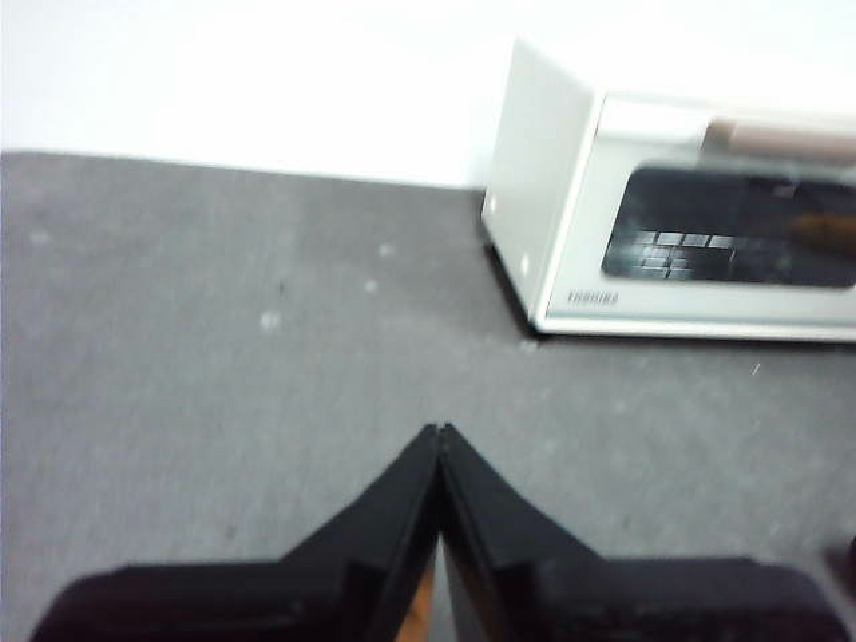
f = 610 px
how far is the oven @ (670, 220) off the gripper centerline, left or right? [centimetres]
right 16.4 centimetres
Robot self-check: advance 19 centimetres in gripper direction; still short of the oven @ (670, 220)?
yep
